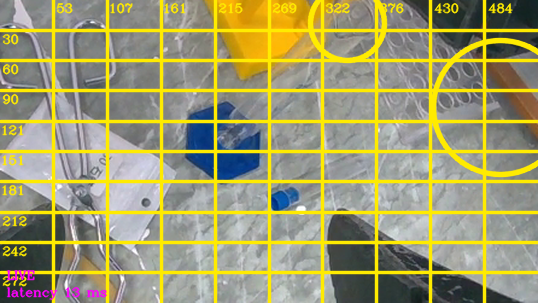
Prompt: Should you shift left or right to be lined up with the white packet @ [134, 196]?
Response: Left

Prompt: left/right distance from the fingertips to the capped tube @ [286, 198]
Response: Right: 2.1in

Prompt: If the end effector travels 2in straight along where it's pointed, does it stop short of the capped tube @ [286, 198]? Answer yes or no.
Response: Yes

